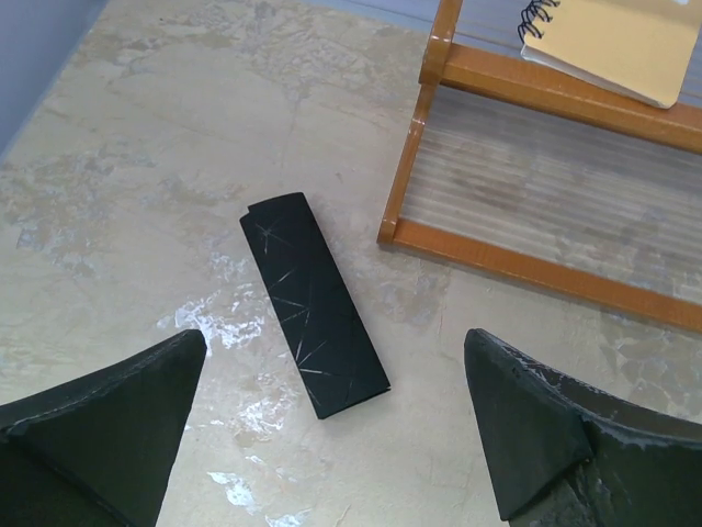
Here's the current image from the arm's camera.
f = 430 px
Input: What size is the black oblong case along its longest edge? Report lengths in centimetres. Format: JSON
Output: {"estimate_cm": 16.1}
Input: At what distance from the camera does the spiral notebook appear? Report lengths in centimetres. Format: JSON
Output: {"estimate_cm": 21.9}
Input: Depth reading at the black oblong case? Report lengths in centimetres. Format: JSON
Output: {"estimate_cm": 29.6}
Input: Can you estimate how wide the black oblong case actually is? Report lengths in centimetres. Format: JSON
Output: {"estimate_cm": 5.1}
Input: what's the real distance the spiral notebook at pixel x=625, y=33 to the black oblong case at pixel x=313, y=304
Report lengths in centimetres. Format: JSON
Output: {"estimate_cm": 23.8}
